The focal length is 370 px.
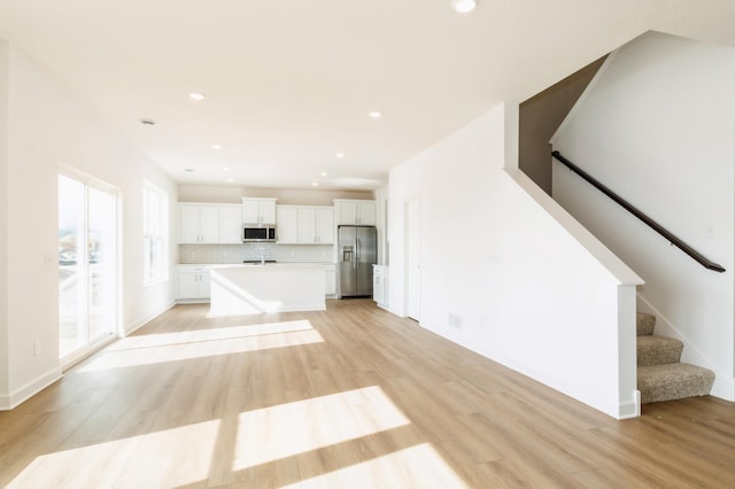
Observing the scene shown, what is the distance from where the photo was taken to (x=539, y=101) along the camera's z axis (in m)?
5.23

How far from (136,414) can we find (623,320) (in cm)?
364

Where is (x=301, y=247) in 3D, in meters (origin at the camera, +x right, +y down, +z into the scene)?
(-1.70, 0.07, 9.55)

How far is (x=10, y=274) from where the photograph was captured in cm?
286

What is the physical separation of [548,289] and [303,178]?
19.4 ft

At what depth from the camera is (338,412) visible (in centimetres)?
278

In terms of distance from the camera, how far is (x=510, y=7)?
2355 millimetres

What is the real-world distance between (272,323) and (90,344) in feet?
8.06

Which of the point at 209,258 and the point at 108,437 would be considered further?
the point at 209,258

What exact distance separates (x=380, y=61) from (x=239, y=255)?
23.3ft

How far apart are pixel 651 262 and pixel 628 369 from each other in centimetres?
145

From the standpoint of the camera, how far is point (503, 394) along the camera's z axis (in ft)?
10.3

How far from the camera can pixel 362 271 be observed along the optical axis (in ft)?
30.1

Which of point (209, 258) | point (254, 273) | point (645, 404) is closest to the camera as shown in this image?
point (645, 404)

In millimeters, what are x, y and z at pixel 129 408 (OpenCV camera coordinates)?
(-1830, 1257, 2855)

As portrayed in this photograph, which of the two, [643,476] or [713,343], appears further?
[713,343]

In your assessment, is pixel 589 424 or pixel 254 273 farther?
pixel 254 273

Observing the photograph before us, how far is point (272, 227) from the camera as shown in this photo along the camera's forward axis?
8.99 m

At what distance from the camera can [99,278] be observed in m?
4.71

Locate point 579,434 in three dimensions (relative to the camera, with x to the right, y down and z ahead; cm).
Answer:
(138, 124, 243)

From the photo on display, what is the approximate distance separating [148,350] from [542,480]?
172 inches

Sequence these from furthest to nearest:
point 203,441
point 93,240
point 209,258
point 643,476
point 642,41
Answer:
point 209,258, point 93,240, point 642,41, point 203,441, point 643,476

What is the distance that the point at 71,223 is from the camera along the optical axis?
3.96 meters
